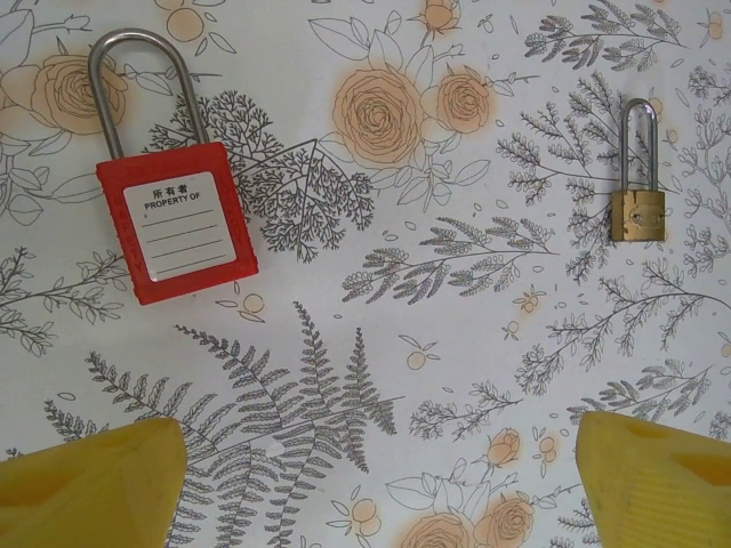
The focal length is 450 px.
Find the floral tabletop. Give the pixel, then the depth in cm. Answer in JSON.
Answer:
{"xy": [457, 343], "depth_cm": 20.0}

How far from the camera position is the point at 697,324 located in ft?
0.838

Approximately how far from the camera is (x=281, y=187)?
170 mm

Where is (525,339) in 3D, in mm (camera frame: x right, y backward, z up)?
(75, -213, -31)

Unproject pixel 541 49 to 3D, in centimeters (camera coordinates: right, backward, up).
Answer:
(8.2, -21.0, 10.7)

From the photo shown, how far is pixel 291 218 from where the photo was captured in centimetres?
17.2

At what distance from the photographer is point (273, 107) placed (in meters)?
0.168

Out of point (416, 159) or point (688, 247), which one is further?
point (688, 247)

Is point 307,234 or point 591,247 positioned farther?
point 591,247

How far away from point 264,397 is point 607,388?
0.177m

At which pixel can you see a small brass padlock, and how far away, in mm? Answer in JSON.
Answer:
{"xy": [637, 214], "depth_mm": 220}

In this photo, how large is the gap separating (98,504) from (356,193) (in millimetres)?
137

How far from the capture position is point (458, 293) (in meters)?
0.199

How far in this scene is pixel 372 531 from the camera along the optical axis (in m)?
0.189

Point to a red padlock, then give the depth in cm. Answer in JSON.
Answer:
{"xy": [177, 234], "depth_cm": 14.0}

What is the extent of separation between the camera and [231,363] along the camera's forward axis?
166mm

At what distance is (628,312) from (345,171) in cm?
17.1

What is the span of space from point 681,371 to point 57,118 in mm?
319

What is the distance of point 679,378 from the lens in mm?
252

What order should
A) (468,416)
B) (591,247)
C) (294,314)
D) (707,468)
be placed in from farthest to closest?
(591,247), (468,416), (294,314), (707,468)
